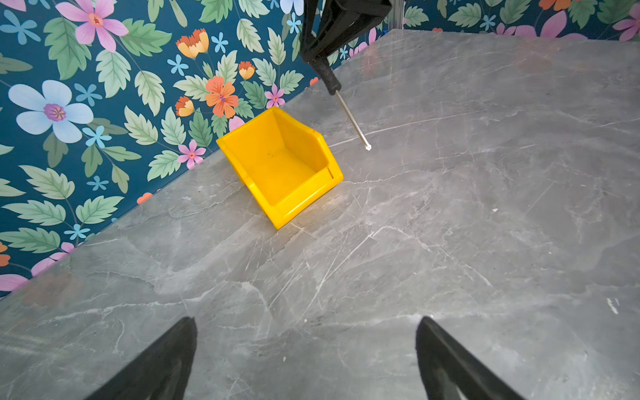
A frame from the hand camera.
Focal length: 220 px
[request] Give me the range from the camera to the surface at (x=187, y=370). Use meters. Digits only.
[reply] 0.085
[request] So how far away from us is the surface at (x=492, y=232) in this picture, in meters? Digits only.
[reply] 0.261
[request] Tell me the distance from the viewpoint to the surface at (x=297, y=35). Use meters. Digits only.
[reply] 0.557
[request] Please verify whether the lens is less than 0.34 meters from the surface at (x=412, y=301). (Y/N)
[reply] Y
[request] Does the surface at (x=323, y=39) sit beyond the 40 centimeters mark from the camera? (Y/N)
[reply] N
